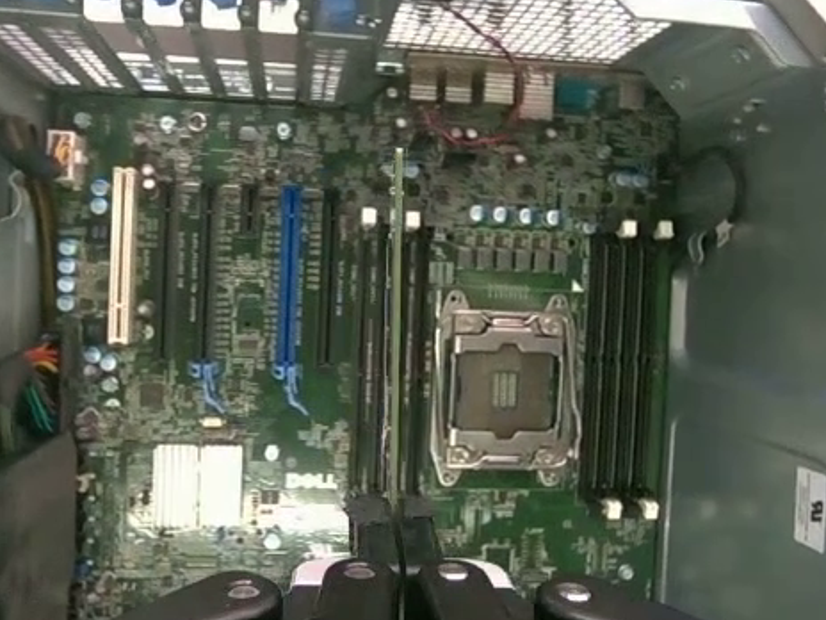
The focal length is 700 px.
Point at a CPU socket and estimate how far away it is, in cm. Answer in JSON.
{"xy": [502, 407], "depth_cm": 37.1}
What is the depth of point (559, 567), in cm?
37.9
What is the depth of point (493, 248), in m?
0.368
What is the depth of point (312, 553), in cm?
36.5
